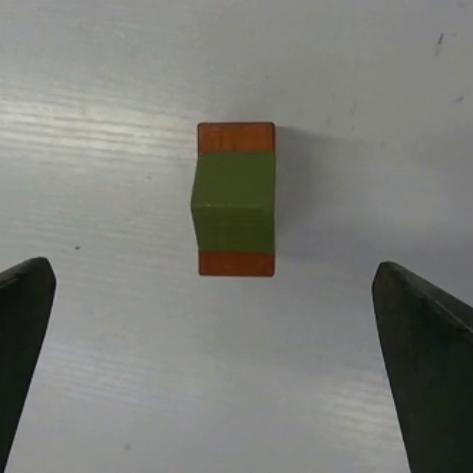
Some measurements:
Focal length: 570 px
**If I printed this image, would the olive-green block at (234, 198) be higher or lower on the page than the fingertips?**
higher

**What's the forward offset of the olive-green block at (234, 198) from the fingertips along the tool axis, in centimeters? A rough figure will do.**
about 5 cm

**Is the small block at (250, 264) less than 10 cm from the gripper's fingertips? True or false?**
true

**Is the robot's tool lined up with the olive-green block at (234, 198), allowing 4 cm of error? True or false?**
true

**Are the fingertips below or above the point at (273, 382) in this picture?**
above

